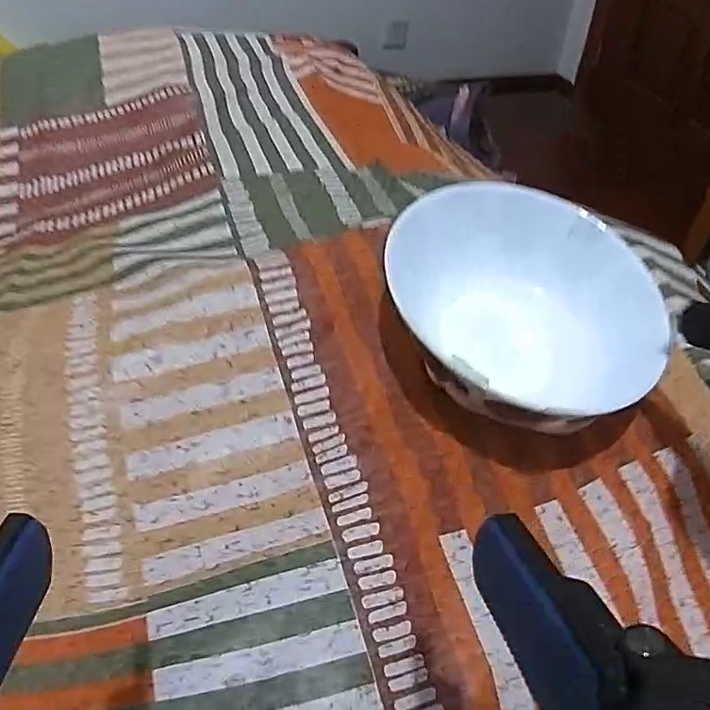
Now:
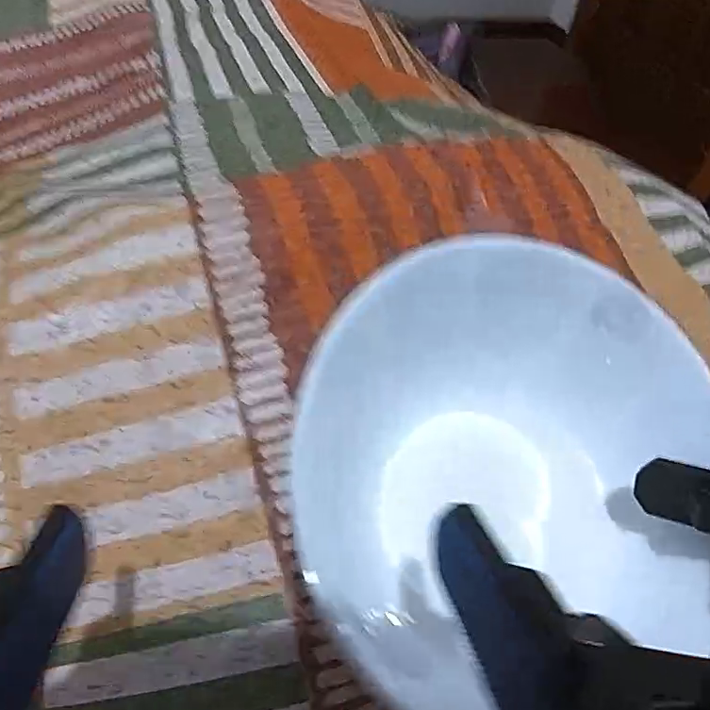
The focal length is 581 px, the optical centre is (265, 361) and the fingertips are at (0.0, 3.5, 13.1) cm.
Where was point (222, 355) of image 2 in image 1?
[280, 380]
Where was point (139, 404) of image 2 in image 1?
[219, 416]
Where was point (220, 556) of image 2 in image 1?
[285, 521]
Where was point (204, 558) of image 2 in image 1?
[273, 523]
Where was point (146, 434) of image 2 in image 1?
[225, 438]
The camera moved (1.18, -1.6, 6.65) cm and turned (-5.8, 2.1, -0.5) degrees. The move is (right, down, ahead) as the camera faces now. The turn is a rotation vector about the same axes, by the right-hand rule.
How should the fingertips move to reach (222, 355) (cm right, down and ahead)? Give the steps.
Match in image 1: (280, 380)
Lens distortion: small
Corrected for the turn = (280, 380) rotated by (5.8, -2.1, 0.5) degrees = (259, 321)
Shift in x = 259 - 222 = 37 px
Pixels from centre = 259 - 265 = -6 px
Depth = (focal length * move right - pixels from centre * move ahead) / shift = (581 * 1.18 - (-6) * 6.65) / 37 = (685.58 - (-39.9)) / 37 = 725.48 / 37 = 19.6 cm
Right of the camera = (x - centre x) * depth / focal length = (222 - 265) * 19.6 / 581 = -1.5 cm
Down from the camera = (y - centre y) * depth / focal length = (355 - 361) * 19.6 / 581 = -0.2 cm
Offset = (right, down, depth) - fingertips = (-1.5, -0.2, 19.6) - (0.0, 3.5, 13.1) = (-1.5, -3.7, 6.5) cm
If I closed now, would that point be between the fingertips? no
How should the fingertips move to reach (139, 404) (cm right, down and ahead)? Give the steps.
Match in image 1: (219, 416)
Lens distortion: small
Corrected for the turn = (219, 416) rotated by (5.8, -2.1, 0.5) degrees = (198, 357)
Shift in x = 198 - 139 = 59 px
Pixels from centre = 198 - 265 = -67 px
Depth = (focal length * move right - pixels from centre * move ahead) / shift = (581 * 1.18 - (-67) * 6.65) / 59 = (685.58 - (-445.55)) / 59 = 1131.13 / 59 = 19.2 cm
Right of the camera ~ -4.3 cm
Down from the camera ~ 1.5 cm
Offset = (right, down, depth) - fingertips = (-4.3, 1.5, 19.2) - (0.0, 3.5, 13.1) = (-4.3, -2.0, 6.1) cm
If I closed now, would that point be between the fingertips? no
